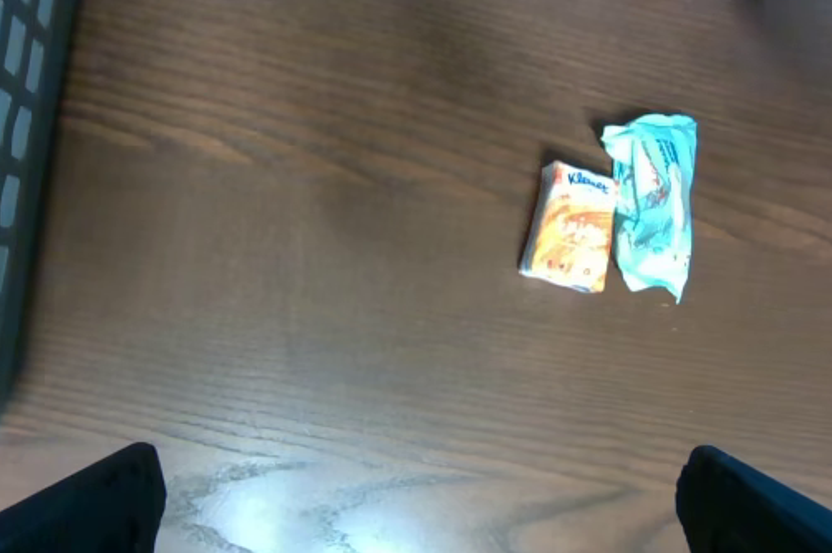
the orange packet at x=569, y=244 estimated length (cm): 7
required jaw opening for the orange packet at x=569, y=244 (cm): 5
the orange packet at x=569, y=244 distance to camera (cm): 33
